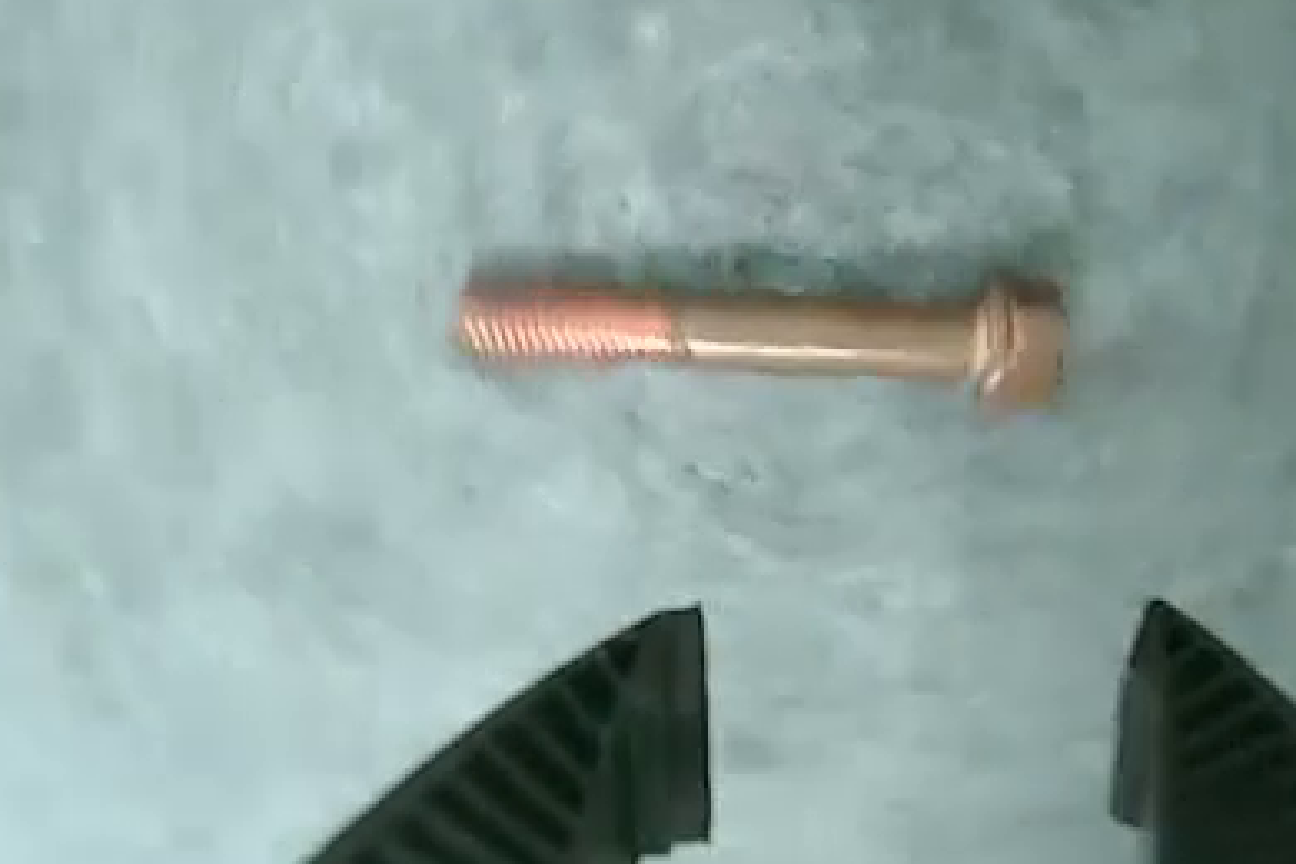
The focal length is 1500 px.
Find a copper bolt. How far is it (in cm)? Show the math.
Position in the image: (991, 343)
Opposite edges: (460, 345), (1065, 345)
Apparent span = 1065 - 460 = 605 px
Actual span: about 7.8 cm
Depth = focal length * actual span / apparent span = 1500 * 7.8 / 605 = 19.3 cm
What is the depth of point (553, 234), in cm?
18.8
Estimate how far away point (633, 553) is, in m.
0.207
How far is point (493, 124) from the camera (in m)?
0.182
